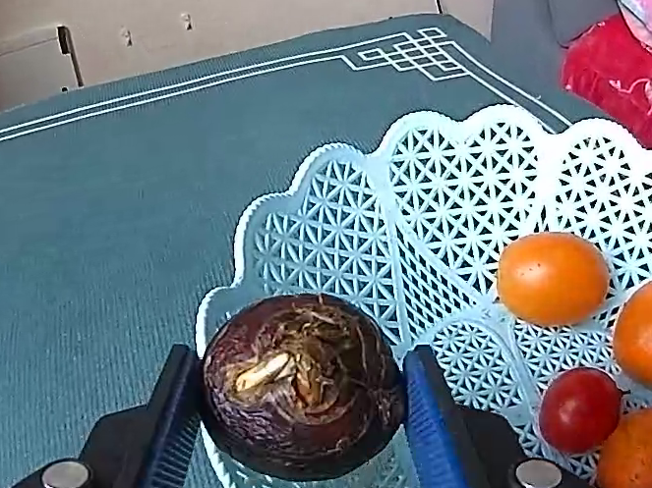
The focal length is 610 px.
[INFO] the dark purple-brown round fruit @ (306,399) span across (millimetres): 38
